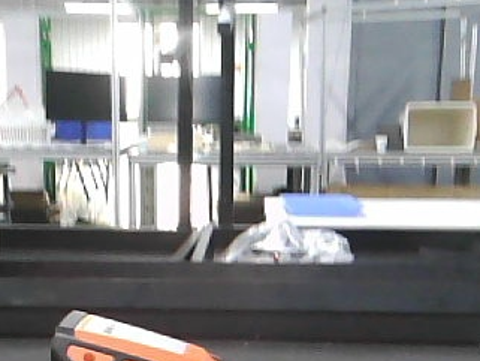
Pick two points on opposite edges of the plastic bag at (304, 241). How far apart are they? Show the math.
Actual size ≈ 27.6 cm
Endpoints: (234, 241), (347, 241)
Apparent size = 347 - 234 = 113 px
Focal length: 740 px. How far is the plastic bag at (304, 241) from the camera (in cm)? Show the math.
Distance from the camera = focal length × actual size / apparent size = 740 × 27.6 / 113 = 180.7 cm
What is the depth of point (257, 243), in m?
1.780
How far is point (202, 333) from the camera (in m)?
0.973
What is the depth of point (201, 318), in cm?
96.9
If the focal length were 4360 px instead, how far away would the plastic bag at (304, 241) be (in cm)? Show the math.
Distance from the camera = focal length × actual size / apparent size = 4360 × 27.6 / 113 = 1064.9 cm
